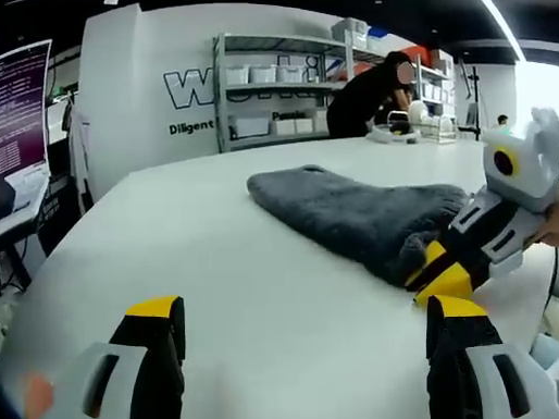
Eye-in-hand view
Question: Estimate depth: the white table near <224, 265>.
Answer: ~24.6cm

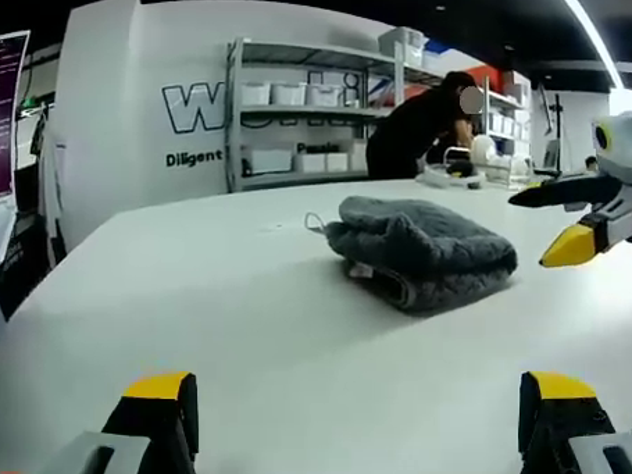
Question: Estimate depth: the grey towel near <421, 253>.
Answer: ~25.2cm

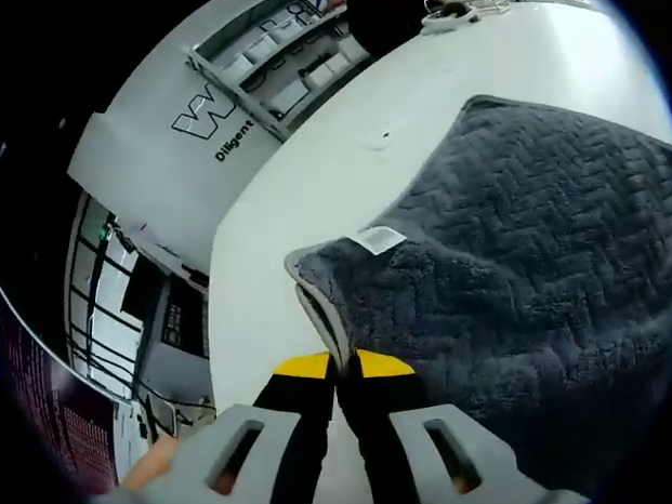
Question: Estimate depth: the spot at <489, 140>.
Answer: ~16.6cm

